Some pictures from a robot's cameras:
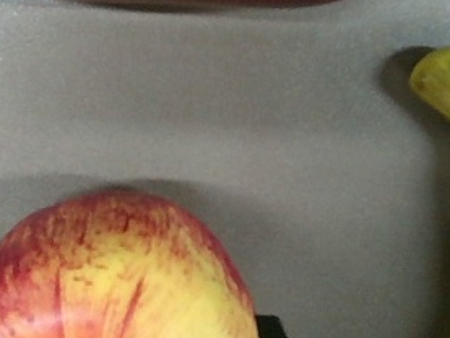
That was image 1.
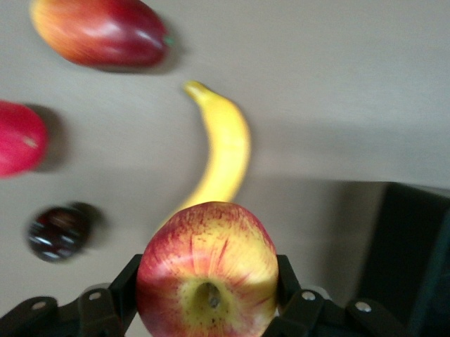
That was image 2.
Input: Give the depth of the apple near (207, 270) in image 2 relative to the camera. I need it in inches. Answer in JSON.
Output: {"result_in": 5}
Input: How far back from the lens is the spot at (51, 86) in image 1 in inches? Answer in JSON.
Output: {"result_in": 7}
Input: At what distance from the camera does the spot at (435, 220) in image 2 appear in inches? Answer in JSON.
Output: {"result_in": 9}
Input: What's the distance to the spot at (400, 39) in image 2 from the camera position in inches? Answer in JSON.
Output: {"result_in": 11}
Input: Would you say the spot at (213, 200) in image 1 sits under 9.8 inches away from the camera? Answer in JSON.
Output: {"result": true}
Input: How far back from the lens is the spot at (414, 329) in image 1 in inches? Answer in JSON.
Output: {"result_in": 8}
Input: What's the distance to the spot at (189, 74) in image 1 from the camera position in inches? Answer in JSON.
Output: {"result_in": 7}
